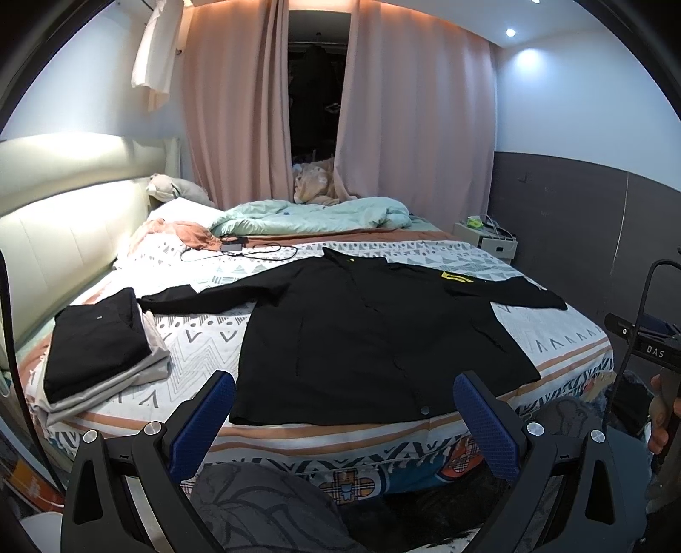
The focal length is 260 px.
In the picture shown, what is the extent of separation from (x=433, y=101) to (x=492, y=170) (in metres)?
0.867

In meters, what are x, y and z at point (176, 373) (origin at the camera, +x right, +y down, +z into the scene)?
(-0.293, 0.138, 0.389)

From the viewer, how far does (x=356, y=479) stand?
0.415 meters

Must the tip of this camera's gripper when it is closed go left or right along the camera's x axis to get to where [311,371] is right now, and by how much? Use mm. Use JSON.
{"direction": "left", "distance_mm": 49}

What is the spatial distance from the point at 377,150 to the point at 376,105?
36.4 centimetres

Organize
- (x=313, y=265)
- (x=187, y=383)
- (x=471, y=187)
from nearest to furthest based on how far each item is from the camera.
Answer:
(x=187, y=383) < (x=313, y=265) < (x=471, y=187)

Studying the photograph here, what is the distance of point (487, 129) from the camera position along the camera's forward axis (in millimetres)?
1715

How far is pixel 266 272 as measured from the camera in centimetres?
84.8

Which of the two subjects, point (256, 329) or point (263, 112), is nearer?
point (256, 329)

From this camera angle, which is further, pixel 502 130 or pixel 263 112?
pixel 502 130

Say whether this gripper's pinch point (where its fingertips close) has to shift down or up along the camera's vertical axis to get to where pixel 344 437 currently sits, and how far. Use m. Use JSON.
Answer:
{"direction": "down", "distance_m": 0.172}

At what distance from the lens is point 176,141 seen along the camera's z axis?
1.416 meters

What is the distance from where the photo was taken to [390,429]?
1.184ft

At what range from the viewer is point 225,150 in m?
1.556

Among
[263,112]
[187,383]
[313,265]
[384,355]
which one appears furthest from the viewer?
[263,112]

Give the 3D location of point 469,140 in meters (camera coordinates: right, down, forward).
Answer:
(1.047, -1.274, 1.697)

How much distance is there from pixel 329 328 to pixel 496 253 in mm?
1767

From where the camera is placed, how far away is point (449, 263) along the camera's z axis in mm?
1004

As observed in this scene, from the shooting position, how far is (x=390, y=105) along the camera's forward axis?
1571 millimetres

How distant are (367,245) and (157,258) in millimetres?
907

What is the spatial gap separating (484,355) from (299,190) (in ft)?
5.429

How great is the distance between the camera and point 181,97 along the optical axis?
1270 millimetres

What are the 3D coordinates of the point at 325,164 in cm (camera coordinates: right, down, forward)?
(-13.1, -107.9, 197.7)

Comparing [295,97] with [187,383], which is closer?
[187,383]

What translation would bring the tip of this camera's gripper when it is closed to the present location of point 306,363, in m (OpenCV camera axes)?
(-0.060, 0.081, 0.310)

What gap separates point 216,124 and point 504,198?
239.8 cm

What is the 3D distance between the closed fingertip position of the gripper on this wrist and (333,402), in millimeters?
266
